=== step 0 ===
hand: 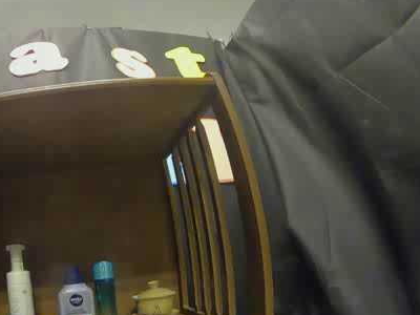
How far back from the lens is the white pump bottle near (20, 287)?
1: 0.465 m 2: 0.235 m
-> 1
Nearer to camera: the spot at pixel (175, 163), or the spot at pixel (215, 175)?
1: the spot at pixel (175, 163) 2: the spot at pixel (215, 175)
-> 2
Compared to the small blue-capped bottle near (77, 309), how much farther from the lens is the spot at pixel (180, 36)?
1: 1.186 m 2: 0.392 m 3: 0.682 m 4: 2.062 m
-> 1
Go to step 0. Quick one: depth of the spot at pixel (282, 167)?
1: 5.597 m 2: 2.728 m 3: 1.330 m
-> 3
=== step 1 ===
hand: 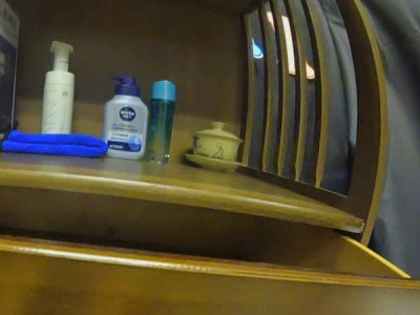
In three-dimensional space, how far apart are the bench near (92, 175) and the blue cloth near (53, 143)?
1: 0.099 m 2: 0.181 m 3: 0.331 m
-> 2
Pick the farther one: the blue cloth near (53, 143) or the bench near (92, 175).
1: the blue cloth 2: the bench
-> 1
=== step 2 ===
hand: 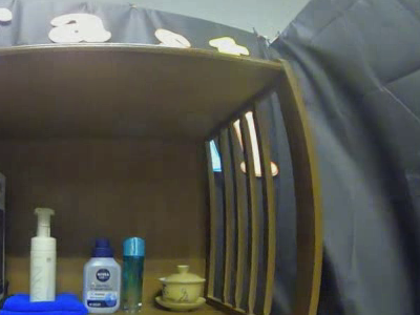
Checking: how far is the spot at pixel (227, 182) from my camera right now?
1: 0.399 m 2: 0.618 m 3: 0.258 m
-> 2
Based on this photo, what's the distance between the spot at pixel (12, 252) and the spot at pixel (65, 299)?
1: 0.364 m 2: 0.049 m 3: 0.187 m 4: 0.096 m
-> 3
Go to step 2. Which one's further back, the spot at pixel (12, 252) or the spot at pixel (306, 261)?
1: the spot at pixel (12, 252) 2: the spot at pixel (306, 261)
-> 1
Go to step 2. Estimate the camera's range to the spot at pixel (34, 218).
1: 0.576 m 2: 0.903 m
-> 1
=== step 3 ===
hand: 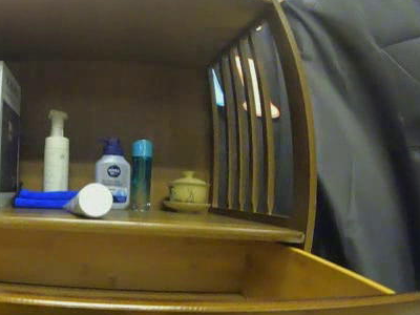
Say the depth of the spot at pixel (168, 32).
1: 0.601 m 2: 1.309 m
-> 1
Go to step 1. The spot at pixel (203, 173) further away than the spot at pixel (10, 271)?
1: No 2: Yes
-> 2
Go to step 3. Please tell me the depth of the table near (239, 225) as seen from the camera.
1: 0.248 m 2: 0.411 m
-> 2
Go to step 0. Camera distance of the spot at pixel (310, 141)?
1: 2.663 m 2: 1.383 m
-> 2
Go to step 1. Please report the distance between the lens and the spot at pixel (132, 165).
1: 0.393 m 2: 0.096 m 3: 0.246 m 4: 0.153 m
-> 1
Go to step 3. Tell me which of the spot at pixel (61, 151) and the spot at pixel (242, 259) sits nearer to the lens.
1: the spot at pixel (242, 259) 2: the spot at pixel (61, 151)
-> 1
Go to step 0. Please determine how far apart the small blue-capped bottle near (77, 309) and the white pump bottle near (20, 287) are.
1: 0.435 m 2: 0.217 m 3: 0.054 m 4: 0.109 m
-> 4
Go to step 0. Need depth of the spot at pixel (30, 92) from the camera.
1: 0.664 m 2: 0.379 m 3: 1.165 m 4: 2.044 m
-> 2
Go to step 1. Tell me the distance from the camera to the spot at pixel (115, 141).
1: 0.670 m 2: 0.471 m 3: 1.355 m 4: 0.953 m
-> 2
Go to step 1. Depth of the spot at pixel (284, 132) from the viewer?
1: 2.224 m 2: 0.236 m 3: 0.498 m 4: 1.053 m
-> 3
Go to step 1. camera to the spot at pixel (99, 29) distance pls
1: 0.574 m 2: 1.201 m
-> 1
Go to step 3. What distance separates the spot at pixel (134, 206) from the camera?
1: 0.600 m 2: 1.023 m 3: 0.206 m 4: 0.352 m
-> 1
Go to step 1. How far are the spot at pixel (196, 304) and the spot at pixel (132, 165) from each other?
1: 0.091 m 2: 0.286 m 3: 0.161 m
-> 2
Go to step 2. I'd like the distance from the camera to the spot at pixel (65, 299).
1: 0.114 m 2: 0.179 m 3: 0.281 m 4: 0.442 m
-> 4
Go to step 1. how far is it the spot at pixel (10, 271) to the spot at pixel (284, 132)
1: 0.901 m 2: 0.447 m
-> 2
